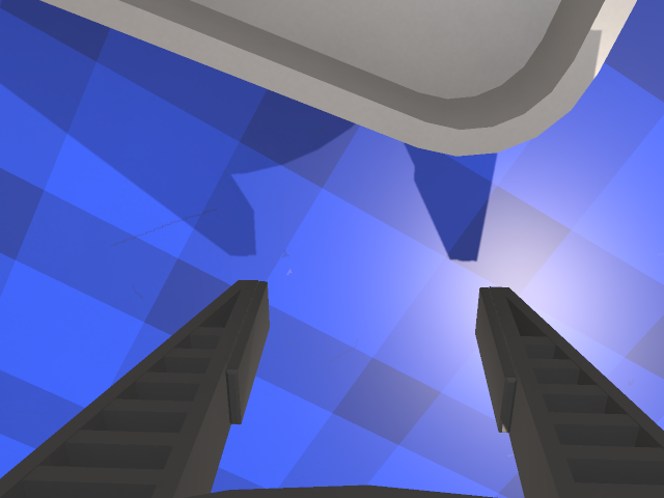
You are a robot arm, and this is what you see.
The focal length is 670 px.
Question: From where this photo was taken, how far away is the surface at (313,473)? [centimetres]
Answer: 16.7 centimetres

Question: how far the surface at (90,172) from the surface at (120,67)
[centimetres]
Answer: 2.3 centimetres

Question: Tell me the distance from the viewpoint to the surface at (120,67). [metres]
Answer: 0.127 metres

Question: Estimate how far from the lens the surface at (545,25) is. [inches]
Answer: 4.6 inches

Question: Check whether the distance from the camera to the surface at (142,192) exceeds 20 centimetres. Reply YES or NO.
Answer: NO

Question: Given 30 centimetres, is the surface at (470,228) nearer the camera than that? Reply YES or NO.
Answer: YES

